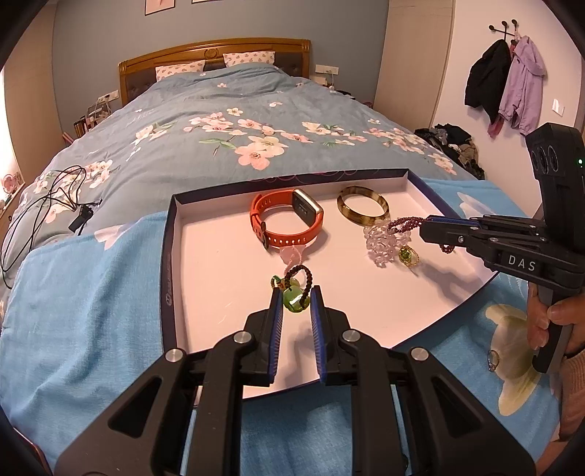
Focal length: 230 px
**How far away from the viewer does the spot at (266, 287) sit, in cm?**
17.1 centimetres.

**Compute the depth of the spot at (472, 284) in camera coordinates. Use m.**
0.182 metres.

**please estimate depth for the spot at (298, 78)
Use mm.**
1519 millimetres.

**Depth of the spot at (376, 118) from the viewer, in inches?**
35.9 inches.

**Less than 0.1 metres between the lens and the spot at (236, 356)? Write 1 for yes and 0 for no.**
1

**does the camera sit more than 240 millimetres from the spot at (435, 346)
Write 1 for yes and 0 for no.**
0

